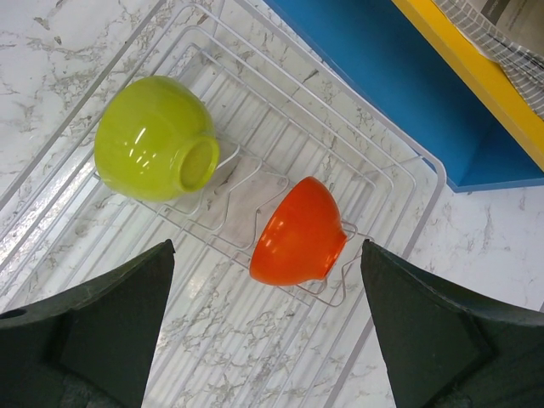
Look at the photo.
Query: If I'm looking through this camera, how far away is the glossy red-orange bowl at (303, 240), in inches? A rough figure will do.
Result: 11 in
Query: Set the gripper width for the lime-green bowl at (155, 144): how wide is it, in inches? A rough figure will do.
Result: 4 in
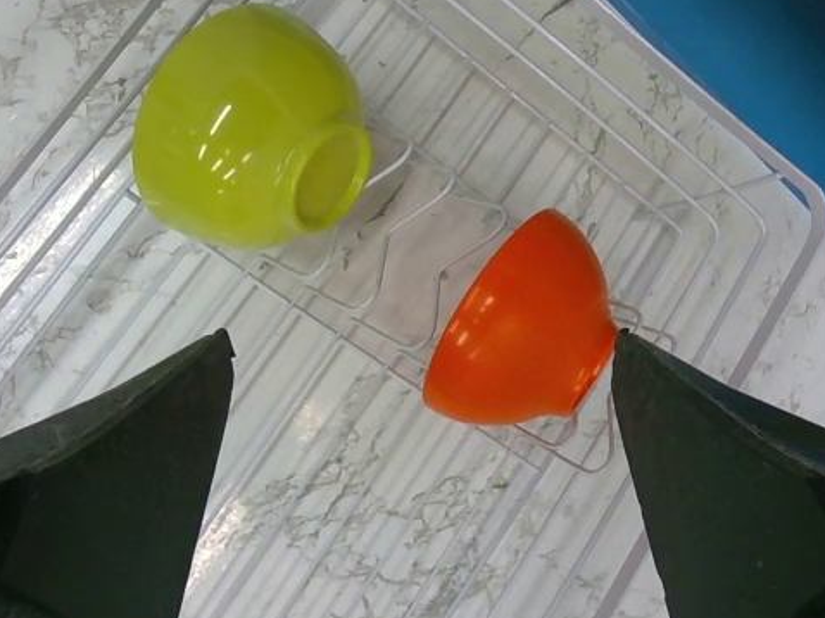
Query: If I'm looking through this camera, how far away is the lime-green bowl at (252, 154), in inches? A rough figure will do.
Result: 10 in
